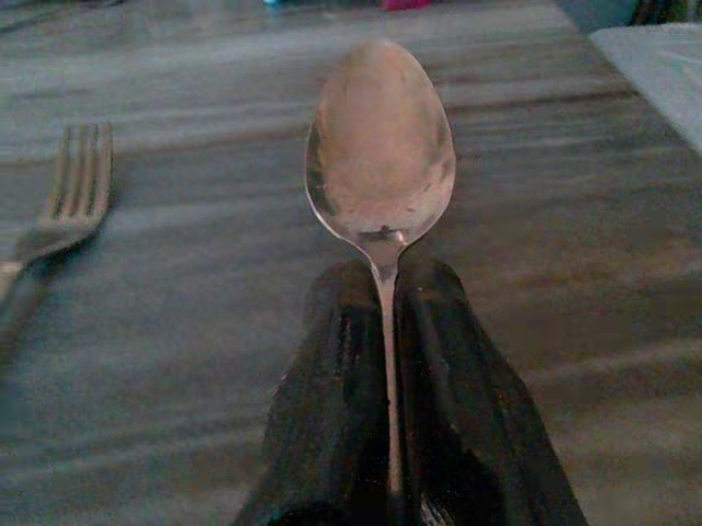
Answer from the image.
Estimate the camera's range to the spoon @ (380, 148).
0.118 m
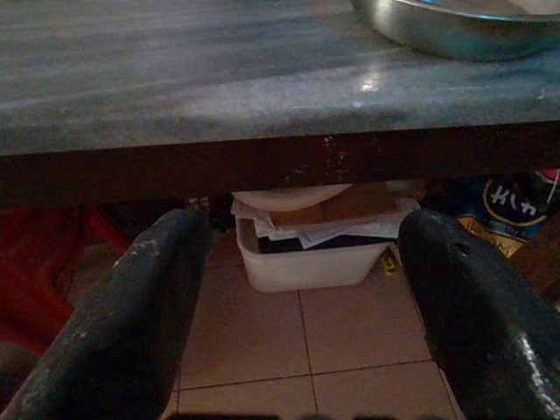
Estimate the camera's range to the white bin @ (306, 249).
0.651 m
